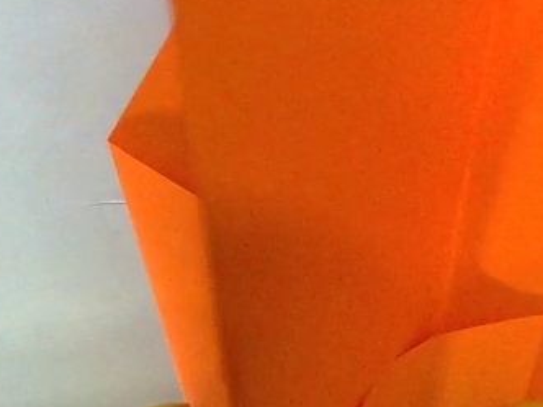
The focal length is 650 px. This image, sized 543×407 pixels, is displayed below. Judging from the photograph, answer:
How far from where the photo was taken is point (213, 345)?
0.093 metres

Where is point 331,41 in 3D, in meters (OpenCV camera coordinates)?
(0.008, -0.023, 0.090)

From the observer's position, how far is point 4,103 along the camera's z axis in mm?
93

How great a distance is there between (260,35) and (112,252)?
3.9 cm

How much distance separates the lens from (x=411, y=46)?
0.092m

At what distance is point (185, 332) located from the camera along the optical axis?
96 millimetres

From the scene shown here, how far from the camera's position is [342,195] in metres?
0.093

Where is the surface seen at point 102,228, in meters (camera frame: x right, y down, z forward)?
(-0.024, 0.004, 0.097)

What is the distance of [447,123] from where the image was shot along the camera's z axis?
0.309 ft

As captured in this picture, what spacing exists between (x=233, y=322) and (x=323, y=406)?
1.9 centimetres

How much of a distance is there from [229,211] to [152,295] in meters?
0.019

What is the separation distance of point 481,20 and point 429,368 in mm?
53

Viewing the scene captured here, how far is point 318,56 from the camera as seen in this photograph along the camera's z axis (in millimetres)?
90

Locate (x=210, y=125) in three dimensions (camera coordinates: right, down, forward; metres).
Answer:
(-0.008, -0.011, 0.091)

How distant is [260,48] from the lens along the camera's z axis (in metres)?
0.090

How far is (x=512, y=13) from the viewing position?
3.67 inches

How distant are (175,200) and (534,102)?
56 millimetres
